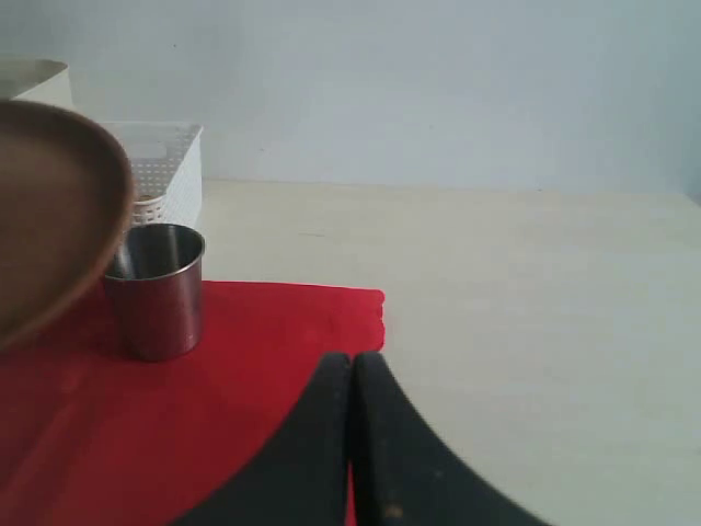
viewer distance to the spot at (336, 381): 10.0 cm
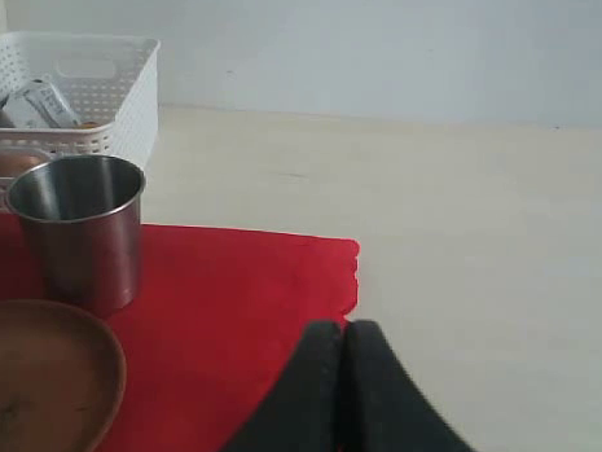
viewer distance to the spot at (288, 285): 42.8 cm
